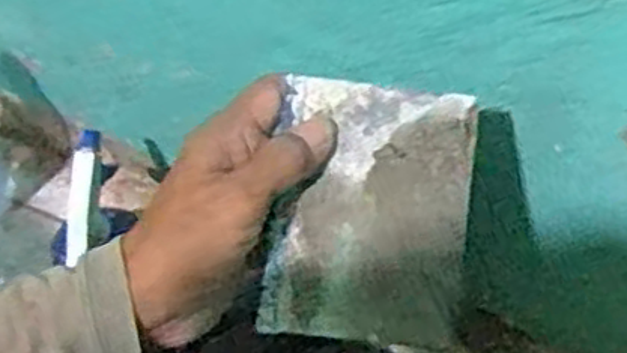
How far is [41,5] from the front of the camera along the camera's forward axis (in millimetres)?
647

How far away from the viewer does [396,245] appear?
0.442 m

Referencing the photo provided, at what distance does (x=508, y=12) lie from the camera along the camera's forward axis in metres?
0.448

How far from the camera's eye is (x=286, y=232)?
44.0 cm

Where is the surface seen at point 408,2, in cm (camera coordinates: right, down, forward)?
(4.7, -8.6, 47.1)

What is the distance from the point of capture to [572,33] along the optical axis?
0.445m

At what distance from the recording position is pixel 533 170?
54.1 centimetres

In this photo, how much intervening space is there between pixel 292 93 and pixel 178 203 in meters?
0.078

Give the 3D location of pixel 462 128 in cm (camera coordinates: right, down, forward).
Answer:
(6.9, -2.2, 44.0)

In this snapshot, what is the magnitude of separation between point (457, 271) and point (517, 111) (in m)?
0.112

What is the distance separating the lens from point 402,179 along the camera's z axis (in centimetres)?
44.2

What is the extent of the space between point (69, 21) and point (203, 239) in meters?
0.303

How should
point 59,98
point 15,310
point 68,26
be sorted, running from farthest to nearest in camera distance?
1. point 59,98
2. point 68,26
3. point 15,310

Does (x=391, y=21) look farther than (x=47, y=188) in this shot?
No

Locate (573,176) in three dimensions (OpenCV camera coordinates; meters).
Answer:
(0.143, 0.000, 0.530)

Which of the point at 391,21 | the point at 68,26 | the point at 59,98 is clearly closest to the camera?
the point at 391,21

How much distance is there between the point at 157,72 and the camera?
25.48 inches

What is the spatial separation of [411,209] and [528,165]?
125 millimetres

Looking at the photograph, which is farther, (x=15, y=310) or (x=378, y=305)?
(x=378, y=305)

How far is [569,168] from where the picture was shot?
0.526 m

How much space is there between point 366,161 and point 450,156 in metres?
0.039
